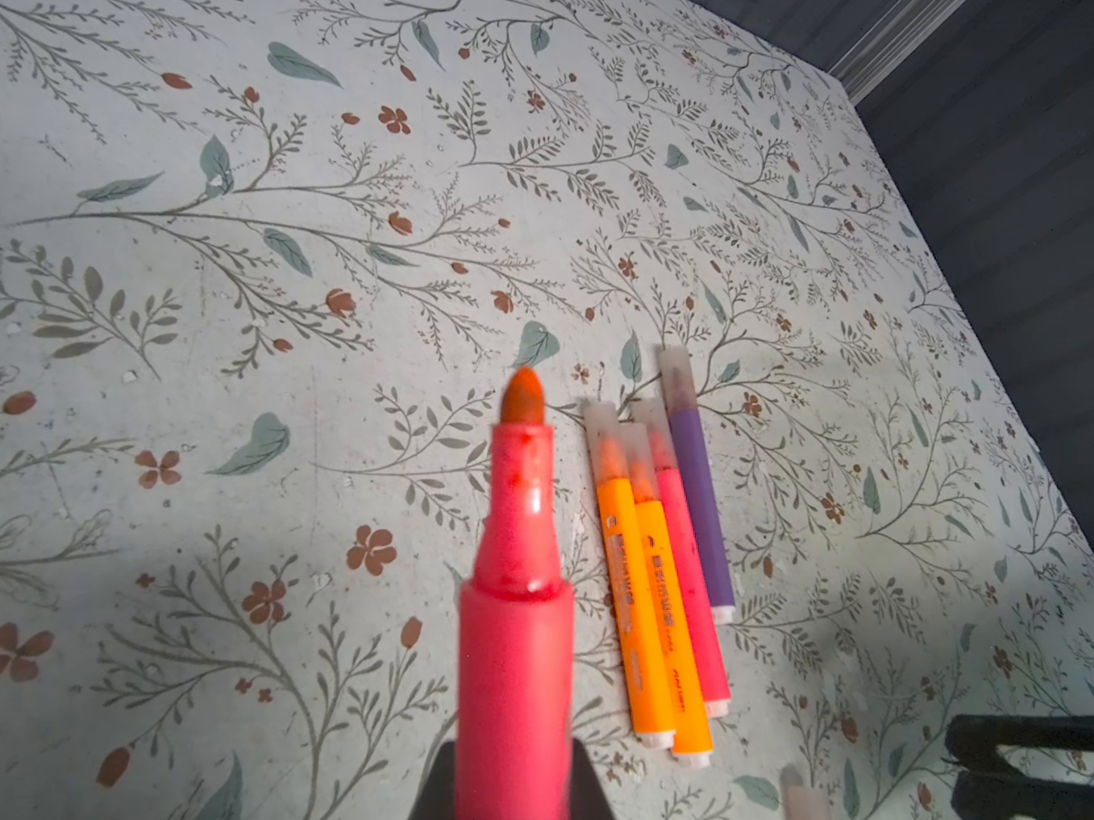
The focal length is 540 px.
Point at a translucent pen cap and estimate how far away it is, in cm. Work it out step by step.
Position in the image: (675, 368)
Edge pixels: (671, 347), (682, 409)
Size in the image = √((682 − 671)² + (409 − 347)²) = 63 px
True size ≈ 3.4 cm
Depth = focal length × true size / size in the image = 540 × 3.4 / 63 = 29.1 cm
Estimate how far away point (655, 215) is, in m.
0.345
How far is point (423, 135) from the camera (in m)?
0.271
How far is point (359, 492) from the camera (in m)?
0.191
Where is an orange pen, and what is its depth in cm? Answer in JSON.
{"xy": [654, 717], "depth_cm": 20.1}
